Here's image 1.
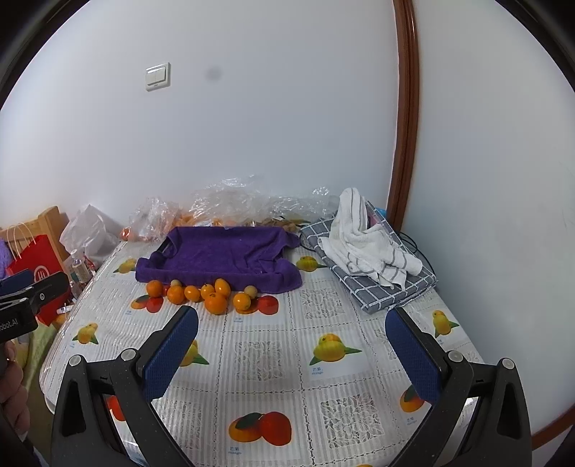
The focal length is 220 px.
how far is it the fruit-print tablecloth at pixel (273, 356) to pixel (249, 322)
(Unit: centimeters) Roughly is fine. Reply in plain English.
That's roughly 8 centimeters.
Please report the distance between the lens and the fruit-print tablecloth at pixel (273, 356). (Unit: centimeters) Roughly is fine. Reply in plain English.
32 centimeters, roughly.
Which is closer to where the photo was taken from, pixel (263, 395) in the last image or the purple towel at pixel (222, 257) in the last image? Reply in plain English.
It's pixel (263, 395) in the last image.
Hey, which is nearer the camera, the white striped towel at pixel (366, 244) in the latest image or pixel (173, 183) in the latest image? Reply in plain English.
Should be the white striped towel at pixel (366, 244) in the latest image.
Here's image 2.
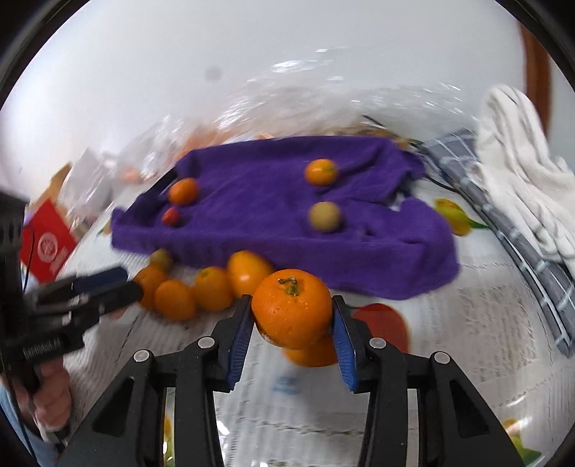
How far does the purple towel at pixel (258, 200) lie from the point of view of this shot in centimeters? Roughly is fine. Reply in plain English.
24 centimeters from the camera.
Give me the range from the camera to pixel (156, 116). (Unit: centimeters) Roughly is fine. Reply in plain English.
It's 40 centimeters away.
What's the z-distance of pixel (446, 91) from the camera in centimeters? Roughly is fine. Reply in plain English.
Around 21 centimeters.
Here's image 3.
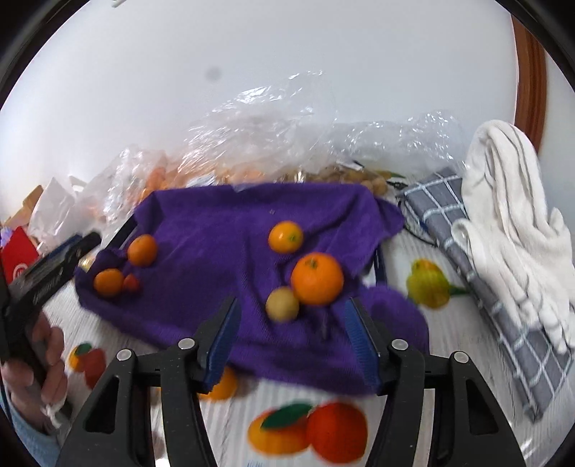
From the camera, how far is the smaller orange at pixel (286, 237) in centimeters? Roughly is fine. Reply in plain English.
21 centimeters from the camera.
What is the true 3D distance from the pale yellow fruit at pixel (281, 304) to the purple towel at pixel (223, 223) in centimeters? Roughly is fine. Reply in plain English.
15 centimeters
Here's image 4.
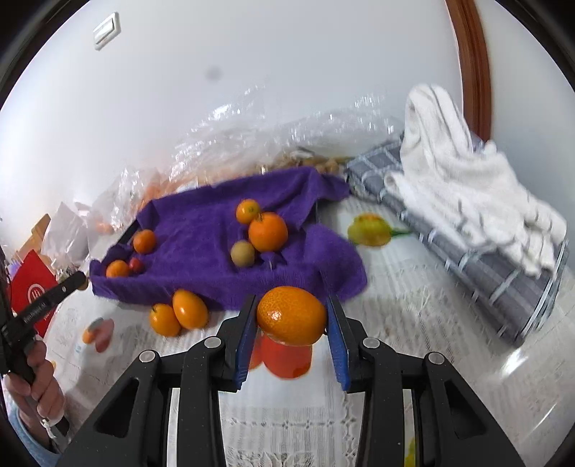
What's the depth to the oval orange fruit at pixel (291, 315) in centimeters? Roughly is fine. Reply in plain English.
Its depth is about 10 centimeters.
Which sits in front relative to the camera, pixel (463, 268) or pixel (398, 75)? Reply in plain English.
Looks like pixel (463, 268).
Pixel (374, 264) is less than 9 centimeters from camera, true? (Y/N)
N.
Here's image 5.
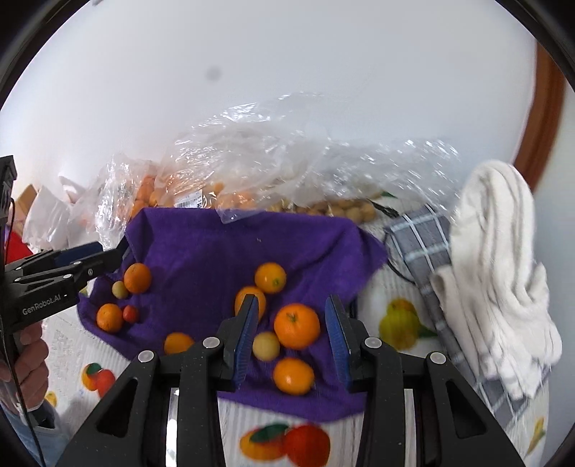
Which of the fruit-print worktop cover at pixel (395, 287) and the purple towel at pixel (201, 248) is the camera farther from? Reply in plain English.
Looks like the purple towel.
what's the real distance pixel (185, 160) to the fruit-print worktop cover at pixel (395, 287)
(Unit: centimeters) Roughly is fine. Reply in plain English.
About 34 centimeters.
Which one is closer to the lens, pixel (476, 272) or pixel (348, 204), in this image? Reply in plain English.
Pixel (476, 272), I think.
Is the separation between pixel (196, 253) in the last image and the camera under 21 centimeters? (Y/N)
N.
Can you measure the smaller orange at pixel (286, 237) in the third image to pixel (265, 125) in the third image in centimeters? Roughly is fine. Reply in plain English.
Just about 19 centimeters.
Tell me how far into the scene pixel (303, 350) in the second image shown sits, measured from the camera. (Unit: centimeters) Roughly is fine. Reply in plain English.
Estimated at 13 centimeters.
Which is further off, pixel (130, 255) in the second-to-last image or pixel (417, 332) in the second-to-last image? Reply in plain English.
Pixel (130, 255) in the second-to-last image lies farther out.
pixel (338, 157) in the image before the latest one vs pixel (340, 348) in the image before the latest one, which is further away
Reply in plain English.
Pixel (338, 157) in the image before the latest one is further.
